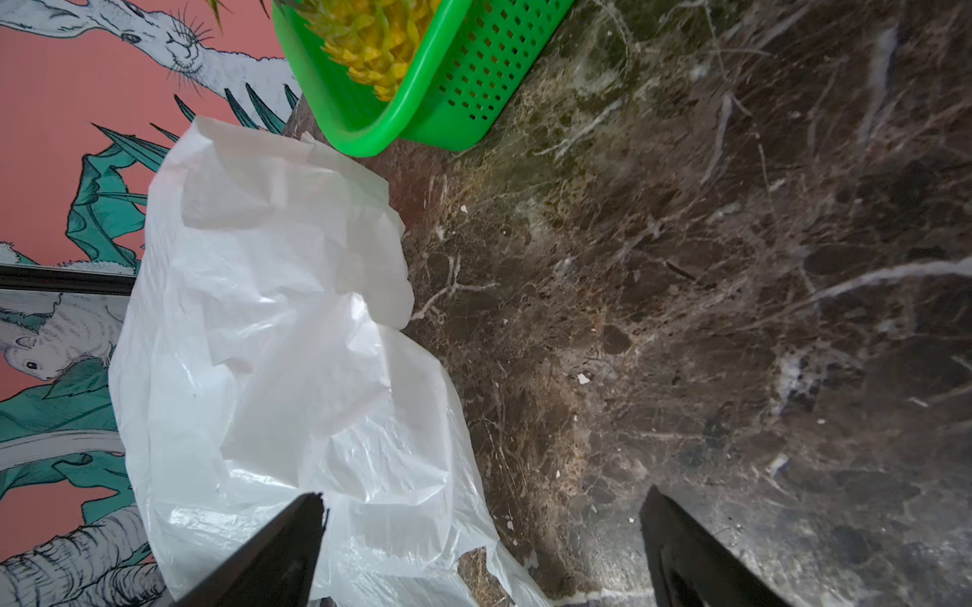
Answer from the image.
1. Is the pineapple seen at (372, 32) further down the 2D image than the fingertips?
No
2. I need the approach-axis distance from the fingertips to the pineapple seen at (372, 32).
Around 17.4 cm
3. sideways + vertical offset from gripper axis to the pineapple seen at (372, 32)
Left: 6.3 cm, up: 13.4 cm
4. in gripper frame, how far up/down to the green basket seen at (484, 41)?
Up: 13.2 cm
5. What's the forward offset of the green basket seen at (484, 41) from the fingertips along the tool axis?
Around 18.3 cm
